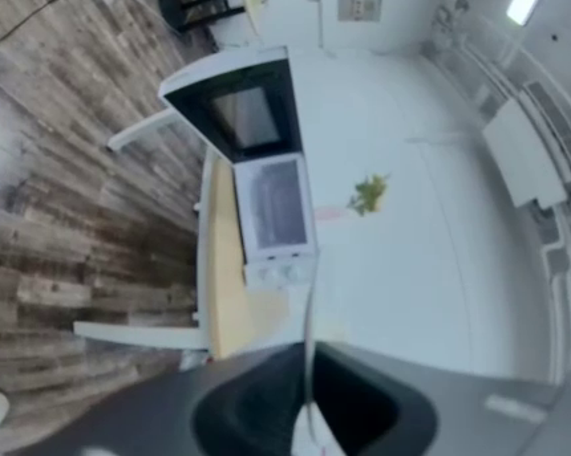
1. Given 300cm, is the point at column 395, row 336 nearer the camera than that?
yes
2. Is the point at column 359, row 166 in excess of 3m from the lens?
no
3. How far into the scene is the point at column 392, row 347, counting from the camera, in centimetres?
That's 114.7cm.
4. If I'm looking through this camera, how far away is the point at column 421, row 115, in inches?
The depth is 69.8in.
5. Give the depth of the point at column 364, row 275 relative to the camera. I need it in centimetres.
About 133.8cm.
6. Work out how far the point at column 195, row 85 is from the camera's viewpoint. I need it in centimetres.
The depth is 30.3cm.
